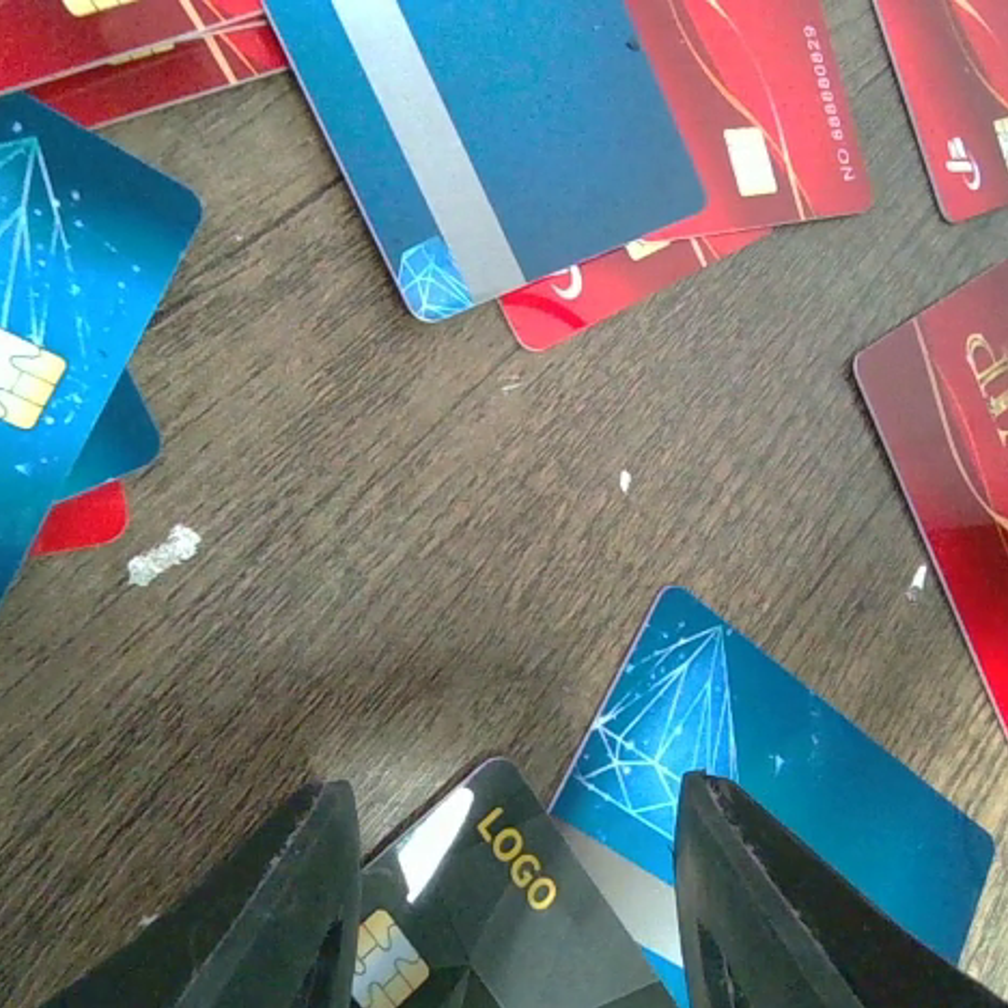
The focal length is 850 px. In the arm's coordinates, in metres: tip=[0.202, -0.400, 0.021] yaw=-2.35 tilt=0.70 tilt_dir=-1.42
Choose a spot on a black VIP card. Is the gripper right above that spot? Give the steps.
Black VIP card: pixel (492, 935)
Where the gripper would land: (473, 810)
Offset right in the picture ≈ 0.003 m
Offset up in the picture ≈ -0.016 m
Picture right, in the arm's axes = (cos(yaw), sin(yaw)) = (cos(-2.35), sin(-2.35)) = (-0.703, -0.711)
Picture up, in the arm's axes = (-sin(yaw), cos(yaw)) = (0.711, -0.703)
Move = offset right × picture right + offset up × picture up = 0.003 × (-0.703, -0.711) + (-0.016) × (0.711, -0.703) = (-0.013, 0.009) m
New position = tip + move = (0.202, -0.400) + (-0.013, 0.009) = (0.189, -0.391) m
Distance to move = √((-0.013)² + 0.009²) = 0.016 m
Lined up (within 0.02 m)? 0.016 < 0.02, so yes
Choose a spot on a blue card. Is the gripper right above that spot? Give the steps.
Blue card: pixel (507, 141)
Where the gripper would land: (473, 810)
Offset right in the picture ≈ 0.003 m
Offset up in the picture ≈ 0.088 m
Picture right, in the arm's axes = (cos(yaw), sin(yaw)) = (cos(-2.35), sin(-2.35)) = (-0.703, -0.711)
Picture up, in the arm's axes = (-sin(yaw), cos(yaw)) = (0.711, -0.703)
Move = offset right × picture right + offset up × picture up = 0.003 × (-0.703, -0.711) + 0.088 × (0.711, -0.703) = (0.060, -0.064) m
New position = tip + move = (0.202, -0.400) + (0.060, -0.064) = (0.262, -0.464) m
Distance to move = √(0.060² + (-0.064)²) = 0.088 m
Lined up (within 0.02 m)? 0.088 ≥ 0.02, so no
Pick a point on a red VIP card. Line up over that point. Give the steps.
Red VIP card: pixel (961, 386)
Where the gripper would land: (473, 810)
Offset right in the picture ≈ 0.097 m
Offset up in the picture ≈ 0.066 m
Picture right, in the arm's axes = (cos(yaw), sin(yaw)) = (cos(-2.35), sin(-2.35)) = (-0.703, -0.711)
Picture up, in the arm's axes = (-sin(yaw), cos(yaw)) = (0.711, -0.703)
Move = offset right × picture right + offset up × picture up = 0.097 × (-0.703, -0.711) + 0.066 × (0.711, -0.703) = (-0.021, -0.115) m
New position = tip + move = (0.202, -0.400) + (-0.021, -0.115) = (0.181, -0.515) m
Distance to move = √((-0.021)² + (-0.115)²) = 0.117 m
Lined up already (within 0.02 m)? 0.117 ≥ 0.02, so no
